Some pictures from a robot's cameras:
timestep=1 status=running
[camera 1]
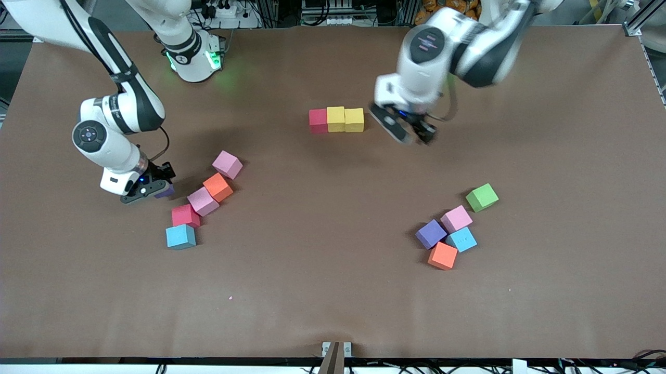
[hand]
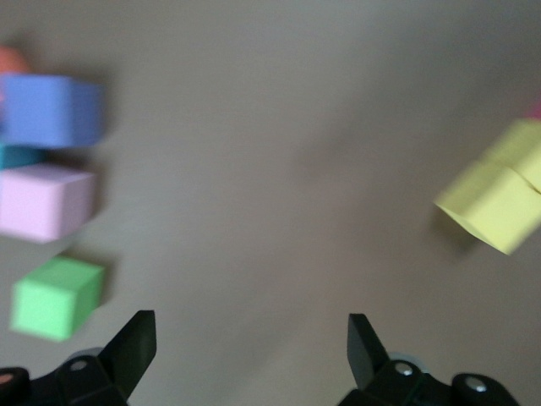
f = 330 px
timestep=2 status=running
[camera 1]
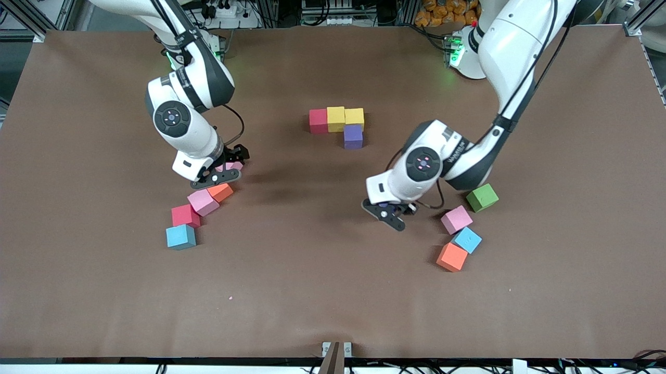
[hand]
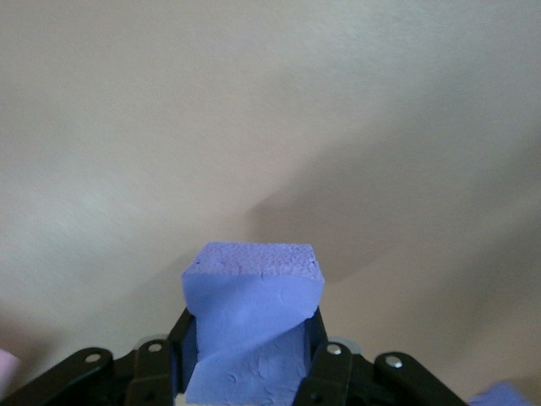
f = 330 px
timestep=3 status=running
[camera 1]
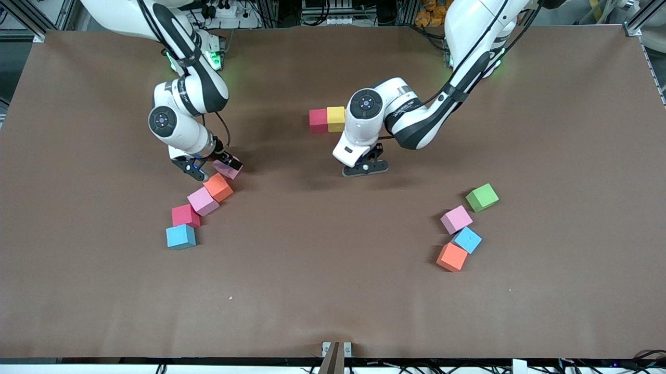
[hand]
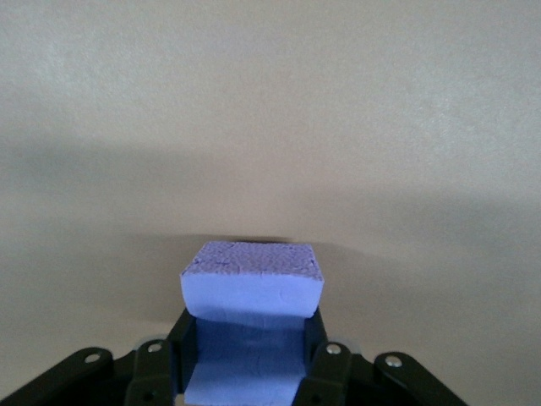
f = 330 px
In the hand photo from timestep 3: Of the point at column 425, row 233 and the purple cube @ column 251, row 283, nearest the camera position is the purple cube @ column 251, row 283.
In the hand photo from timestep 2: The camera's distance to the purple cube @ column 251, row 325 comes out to 132 mm.
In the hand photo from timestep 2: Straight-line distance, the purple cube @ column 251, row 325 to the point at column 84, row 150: 169 mm.
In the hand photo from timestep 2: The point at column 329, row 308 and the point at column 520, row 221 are 165 mm apart.
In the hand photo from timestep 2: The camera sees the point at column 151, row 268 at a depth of 237 mm.
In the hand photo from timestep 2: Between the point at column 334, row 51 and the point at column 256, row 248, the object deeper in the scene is the point at column 334, row 51.
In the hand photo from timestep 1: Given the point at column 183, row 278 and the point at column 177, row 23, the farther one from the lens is the point at column 183, row 278.
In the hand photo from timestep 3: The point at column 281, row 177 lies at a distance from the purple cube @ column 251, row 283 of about 91 mm.
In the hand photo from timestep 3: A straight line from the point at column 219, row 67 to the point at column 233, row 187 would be 72 mm long.
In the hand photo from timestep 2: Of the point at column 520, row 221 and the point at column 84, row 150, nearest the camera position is the point at column 84, row 150.
